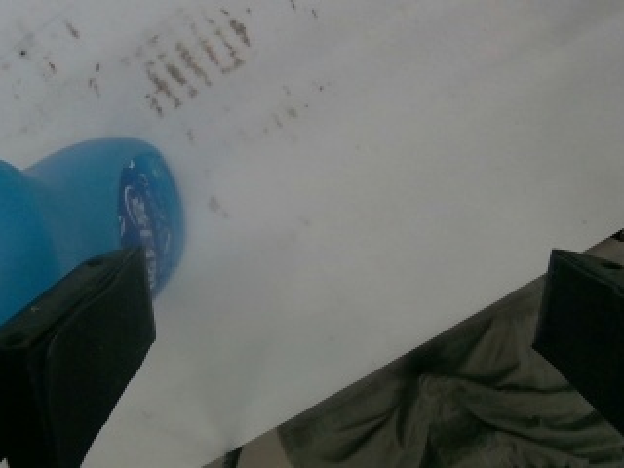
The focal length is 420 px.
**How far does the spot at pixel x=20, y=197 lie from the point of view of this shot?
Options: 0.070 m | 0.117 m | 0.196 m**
0.117 m

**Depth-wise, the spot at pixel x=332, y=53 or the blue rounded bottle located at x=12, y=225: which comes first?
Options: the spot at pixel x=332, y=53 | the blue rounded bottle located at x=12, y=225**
the blue rounded bottle located at x=12, y=225

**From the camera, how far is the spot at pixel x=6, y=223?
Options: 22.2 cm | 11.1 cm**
11.1 cm

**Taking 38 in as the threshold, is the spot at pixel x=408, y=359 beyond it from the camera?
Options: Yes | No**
No

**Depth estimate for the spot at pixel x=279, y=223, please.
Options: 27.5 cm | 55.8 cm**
27.5 cm

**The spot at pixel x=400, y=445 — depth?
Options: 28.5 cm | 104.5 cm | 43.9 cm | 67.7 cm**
43.9 cm

